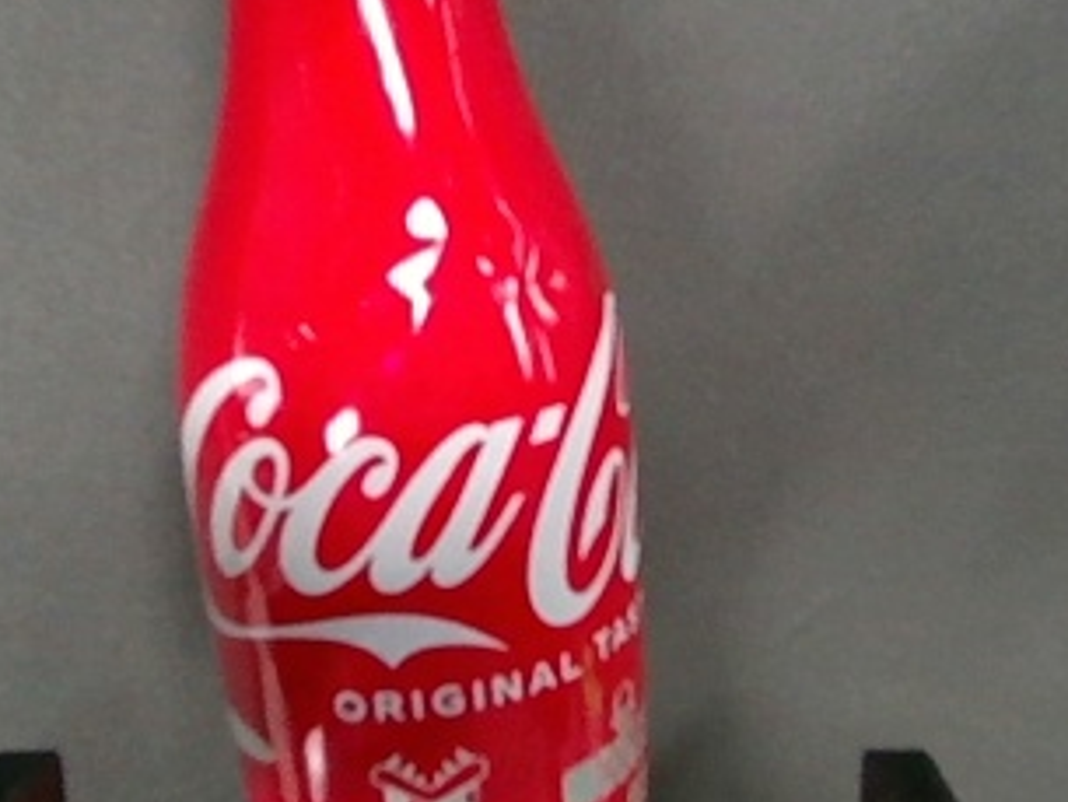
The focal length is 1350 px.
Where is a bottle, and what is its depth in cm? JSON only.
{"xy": [414, 422], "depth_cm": 12.9}
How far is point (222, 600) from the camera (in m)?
0.140
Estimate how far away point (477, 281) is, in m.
0.131
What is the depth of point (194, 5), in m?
0.170
